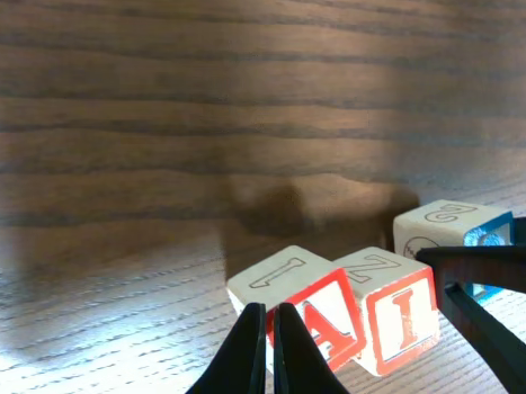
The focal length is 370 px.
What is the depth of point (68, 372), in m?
0.11
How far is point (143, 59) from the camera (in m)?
0.11
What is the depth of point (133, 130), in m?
0.11
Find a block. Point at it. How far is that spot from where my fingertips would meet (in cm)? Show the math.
Where the fingertips would meet: pixel (264, 321), depth ≈ 9.5 cm
Block: pixel (393, 287), depth ≈ 11.6 cm
Ahead = object depth - fingertip depth = 11.6 - 9.5 = 2.1 cm
Right of the fingertips ≈ 4.1 cm
Down from the fingertips ≈ -0.3 cm
Total distance = √(ahead² + right² + down²) = √(2.1² + 4.1² + (-0.3)²) = 4.6 cm
